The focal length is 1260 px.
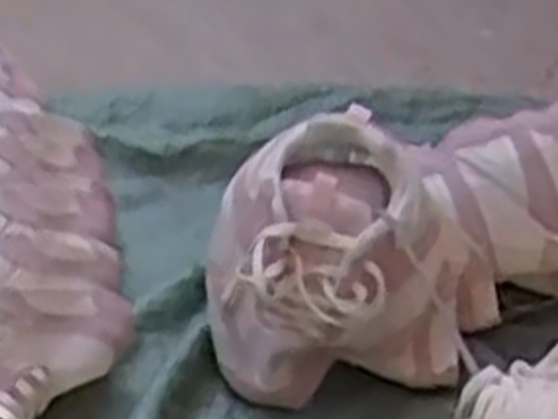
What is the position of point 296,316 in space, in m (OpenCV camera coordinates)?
(0.013, 0.078, 0.938)

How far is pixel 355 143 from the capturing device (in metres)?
0.95

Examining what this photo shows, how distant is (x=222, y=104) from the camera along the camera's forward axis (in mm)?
1236

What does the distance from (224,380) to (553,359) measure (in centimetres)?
26.4

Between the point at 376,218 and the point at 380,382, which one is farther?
the point at 380,382

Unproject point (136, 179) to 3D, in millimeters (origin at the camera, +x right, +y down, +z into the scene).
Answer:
(-134, -29, 1186)

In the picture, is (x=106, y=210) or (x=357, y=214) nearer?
(x=357, y=214)

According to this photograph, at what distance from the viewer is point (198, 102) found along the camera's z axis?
124.3 centimetres

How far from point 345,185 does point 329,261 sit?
5.8 centimetres

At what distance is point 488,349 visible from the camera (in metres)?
1.07

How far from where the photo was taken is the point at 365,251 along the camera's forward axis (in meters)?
0.91

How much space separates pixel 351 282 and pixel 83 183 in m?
0.27

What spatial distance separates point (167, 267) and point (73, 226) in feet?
0.56

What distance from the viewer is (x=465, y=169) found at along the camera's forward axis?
1.04 meters

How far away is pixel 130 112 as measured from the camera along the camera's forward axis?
50.22 inches

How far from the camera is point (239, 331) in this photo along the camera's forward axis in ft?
3.20

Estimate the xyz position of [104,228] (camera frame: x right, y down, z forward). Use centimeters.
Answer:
(-14.5, 1.6, 104.7)

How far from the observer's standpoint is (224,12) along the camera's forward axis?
1.32 meters

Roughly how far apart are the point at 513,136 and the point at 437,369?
21.6 cm

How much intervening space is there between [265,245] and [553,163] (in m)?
0.29

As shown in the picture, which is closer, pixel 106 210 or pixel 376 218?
pixel 376 218
